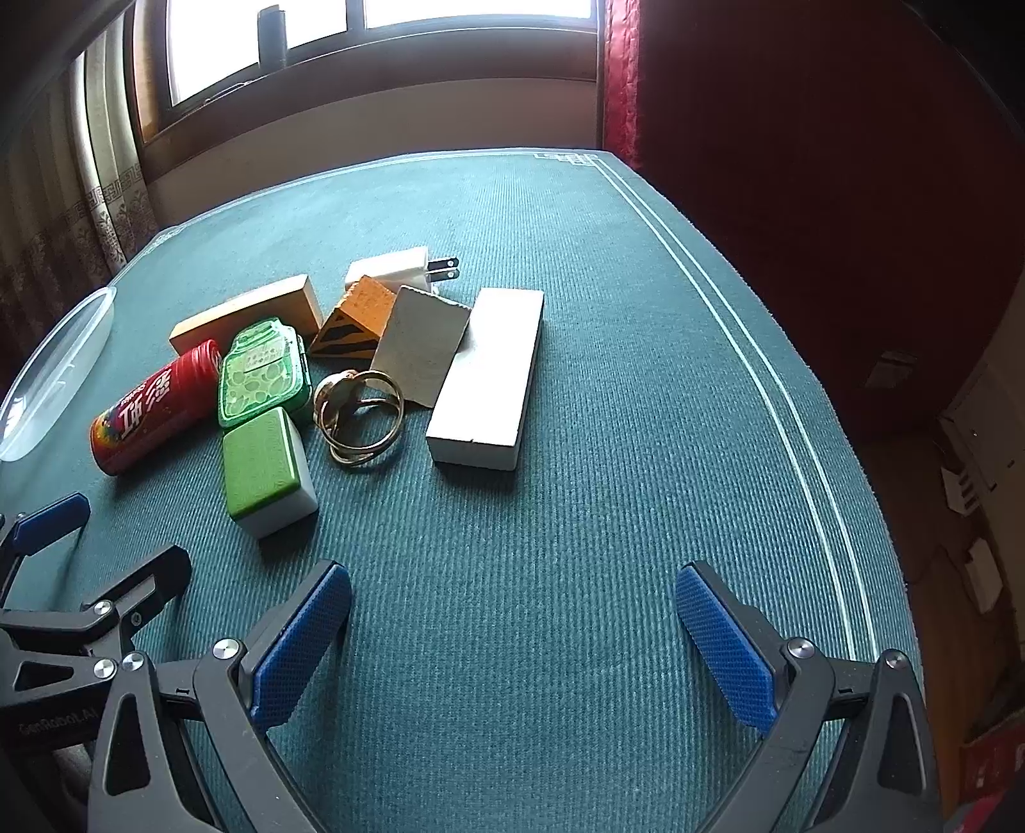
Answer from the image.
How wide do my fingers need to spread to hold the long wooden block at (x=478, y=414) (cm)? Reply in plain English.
Edge to edge, the long wooden block at (x=478, y=414) spans 3.1 cm.
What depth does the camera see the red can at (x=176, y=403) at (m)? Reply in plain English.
Seen from the camera, the red can at (x=176, y=403) lies at a depth of 0.131 m.
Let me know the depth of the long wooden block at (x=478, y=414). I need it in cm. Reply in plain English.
The z-distance from the camera to the long wooden block at (x=478, y=414) is 13.0 cm.
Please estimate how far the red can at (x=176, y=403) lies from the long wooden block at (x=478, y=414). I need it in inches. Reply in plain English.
As the crow flies, the red can at (x=176, y=403) to the long wooden block at (x=478, y=414) is 5.7 in.
